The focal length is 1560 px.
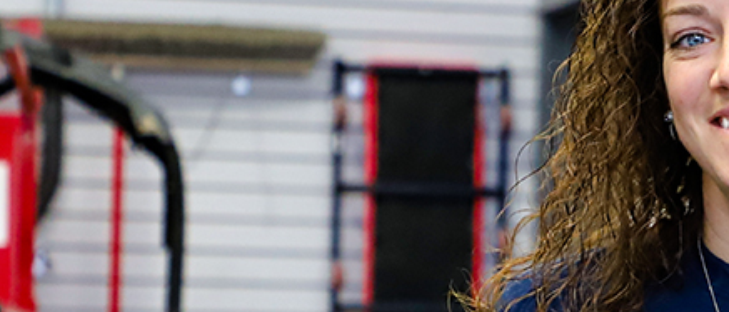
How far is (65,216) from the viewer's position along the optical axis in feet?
21.4

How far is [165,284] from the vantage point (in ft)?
21.2

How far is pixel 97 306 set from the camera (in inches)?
255

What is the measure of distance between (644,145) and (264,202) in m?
5.02

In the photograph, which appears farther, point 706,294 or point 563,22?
point 563,22

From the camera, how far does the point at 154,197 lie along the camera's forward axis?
21.4 feet

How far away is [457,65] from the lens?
258 inches

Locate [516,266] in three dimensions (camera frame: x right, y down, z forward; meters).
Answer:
(0.16, 0.12, 1.65)

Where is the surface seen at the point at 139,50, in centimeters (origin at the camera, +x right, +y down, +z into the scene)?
(-89, -42, 633)

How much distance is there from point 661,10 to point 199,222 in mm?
5132

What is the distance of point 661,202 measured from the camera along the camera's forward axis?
157 centimetres

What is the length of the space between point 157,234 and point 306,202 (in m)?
0.62

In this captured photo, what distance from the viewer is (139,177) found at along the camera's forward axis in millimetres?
6521

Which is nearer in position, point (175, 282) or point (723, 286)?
point (723, 286)

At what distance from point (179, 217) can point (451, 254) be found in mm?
1484

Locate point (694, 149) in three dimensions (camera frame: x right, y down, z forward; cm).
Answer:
(30, -1, 142)

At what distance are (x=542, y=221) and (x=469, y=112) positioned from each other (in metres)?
4.67

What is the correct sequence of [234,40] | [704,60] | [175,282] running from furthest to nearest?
[234,40] → [175,282] → [704,60]

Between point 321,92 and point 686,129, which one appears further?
point 321,92

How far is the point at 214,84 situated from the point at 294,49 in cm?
40

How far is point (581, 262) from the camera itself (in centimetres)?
156

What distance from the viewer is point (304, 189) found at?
6563mm

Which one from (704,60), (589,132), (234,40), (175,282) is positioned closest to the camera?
(704,60)
